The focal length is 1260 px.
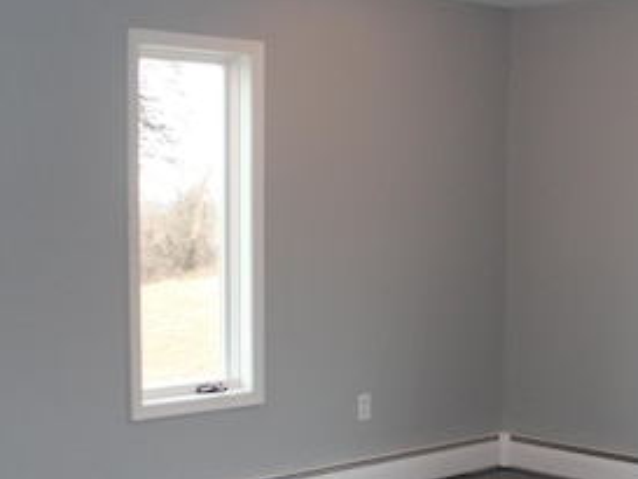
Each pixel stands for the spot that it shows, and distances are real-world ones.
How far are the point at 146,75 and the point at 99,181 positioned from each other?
1.67 ft

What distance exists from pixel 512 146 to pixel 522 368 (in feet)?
3.69

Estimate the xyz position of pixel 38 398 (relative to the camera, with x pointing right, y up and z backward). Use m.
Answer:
(-1.02, -0.59, -4.73)

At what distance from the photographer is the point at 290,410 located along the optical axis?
217 inches

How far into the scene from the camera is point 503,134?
20.8 feet

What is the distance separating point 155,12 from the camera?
5010 mm

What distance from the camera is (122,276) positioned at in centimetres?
495

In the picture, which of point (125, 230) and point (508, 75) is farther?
point (508, 75)

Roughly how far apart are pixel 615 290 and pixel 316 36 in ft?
6.00

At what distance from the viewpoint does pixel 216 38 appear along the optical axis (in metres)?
5.20

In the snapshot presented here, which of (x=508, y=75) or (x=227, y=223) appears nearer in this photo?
(x=227, y=223)

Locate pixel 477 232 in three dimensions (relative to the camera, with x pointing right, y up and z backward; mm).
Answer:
(790, 36, -6262)

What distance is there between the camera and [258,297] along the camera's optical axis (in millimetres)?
5380

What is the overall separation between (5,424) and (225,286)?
114cm

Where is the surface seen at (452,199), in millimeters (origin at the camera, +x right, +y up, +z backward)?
(648, 194, -6138)

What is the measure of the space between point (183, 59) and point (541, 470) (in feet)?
8.60

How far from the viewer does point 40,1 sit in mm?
4723

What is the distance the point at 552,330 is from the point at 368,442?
3.65 feet

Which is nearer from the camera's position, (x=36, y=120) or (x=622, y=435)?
(x=36, y=120)

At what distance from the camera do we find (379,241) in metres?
5.85

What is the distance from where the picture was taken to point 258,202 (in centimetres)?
536
